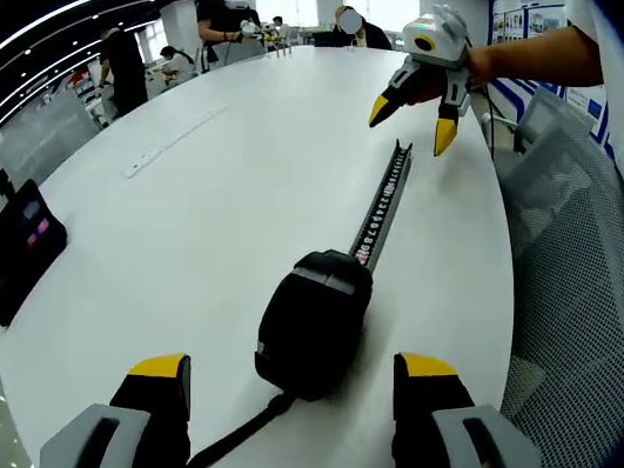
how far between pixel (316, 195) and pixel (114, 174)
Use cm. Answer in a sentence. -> Going straight from pixel (316, 195) to pixel (114, 174) covers 43.7 centimeters.
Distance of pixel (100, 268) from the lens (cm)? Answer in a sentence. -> The z-distance from the camera to pixel (100, 268) is 23.3 centimeters.
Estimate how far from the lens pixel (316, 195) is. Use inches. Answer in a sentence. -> The estimated depth of pixel (316, 195) from the camera is 11.5 inches.
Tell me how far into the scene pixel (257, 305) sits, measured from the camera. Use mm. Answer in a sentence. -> In this image, the depth of pixel (257, 305) is roughly 203 millimeters.
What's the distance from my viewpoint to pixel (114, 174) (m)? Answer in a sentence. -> Measured from the camera, pixel (114, 174) is 0.391 meters away.
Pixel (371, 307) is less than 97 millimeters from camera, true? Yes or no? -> No.
